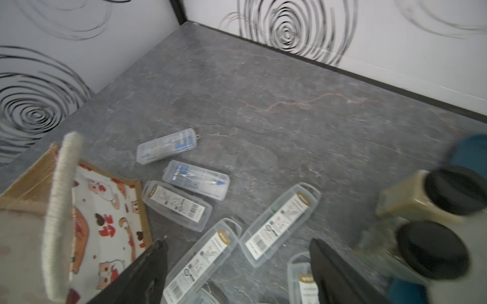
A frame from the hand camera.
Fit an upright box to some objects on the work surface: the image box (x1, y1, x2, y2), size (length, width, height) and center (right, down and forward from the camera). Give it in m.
1. clear plastic case: [239, 182, 321, 268]; [0.141, 0.046, 0.019]; [0.058, 0.095, 0.260] m
2. clear plastic case: [162, 160, 230, 200]; [0.123, 0.042, 0.018]; [-0.086, 0.048, 0.312] m

